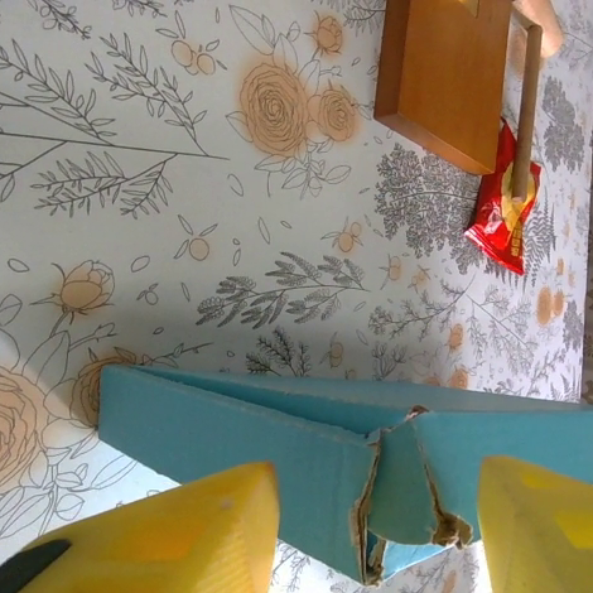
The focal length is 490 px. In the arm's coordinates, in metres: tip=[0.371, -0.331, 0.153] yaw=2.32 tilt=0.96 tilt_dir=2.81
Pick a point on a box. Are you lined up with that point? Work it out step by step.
Box: pixel (241, 442)
Spot straight below the gripper: (145, 406)
Offset right in the image ≈ 0.005 m
Offset up in the image ≈ -0.003 m
Image right, in the arm's axes = (cos(yaw), sin(yaw)) = (cos(2.32), sin(2.32)) = (-0.681, 0.732)
Image up, in the arm's axes = (-sin(yaw), cos(yaw)) = (-0.732, -0.681)
Move = offset right × image right + offset up × image up = 0.005 × (-0.681, 0.732) + (-0.003) × (-0.732, -0.681) = (-0.001, 0.006) m
New position = tip + move = (0.371, -0.331) + (-0.001, 0.006) = (0.370, -0.325) m
Distance to move = √((-0.001)² + 0.006²) = 0.006 m
Lined up (within 0.02 m)? 0.006 < 0.02, so yes
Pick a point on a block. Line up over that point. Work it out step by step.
Block: pixel (448, 76)
Spot straight below the gripper: (145, 406)
Offset right in the image ≈ 0.205 m
Offset up in the image ≈ 0.163 m
Image right, in the arm's axes = (cos(yaw), sin(yaw)) = (cos(2.32), sin(2.32)) = (-0.681, 0.732)
Image up, in the arm's axes = (-sin(yaw), cos(yaw)) = (-0.732, -0.681)
Move = offset right × image right + offset up × image up = 0.205 × (-0.681, 0.732) + 0.163 × (-0.732, -0.681) = (-0.259, 0.039) m
New position = tip + move = (0.371, -0.331) + (-0.259, 0.039) = (0.112, -0.292) m
Distance to move = √((-0.259)² + 0.039²) = 0.262 m
Already lined up (within 0.02 m)? 0.262 ≥ 0.02, so no
